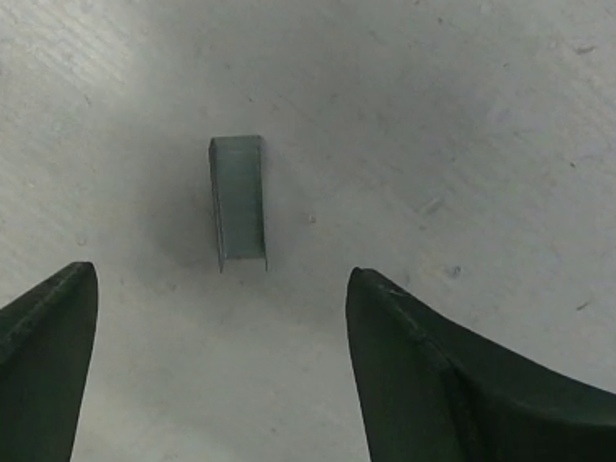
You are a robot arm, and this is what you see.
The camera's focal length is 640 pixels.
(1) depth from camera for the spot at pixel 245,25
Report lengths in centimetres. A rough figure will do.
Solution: Approximately 15 centimetres.
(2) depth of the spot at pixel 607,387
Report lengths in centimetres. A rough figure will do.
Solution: Approximately 20 centimetres.
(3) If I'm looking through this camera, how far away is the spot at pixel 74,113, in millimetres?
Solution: Approximately 155 millimetres.
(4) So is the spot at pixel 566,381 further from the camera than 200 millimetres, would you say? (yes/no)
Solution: No.
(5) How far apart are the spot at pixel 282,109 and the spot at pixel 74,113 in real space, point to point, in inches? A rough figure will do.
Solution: Approximately 2 inches.
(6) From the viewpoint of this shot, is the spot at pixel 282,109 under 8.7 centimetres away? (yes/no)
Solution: No.
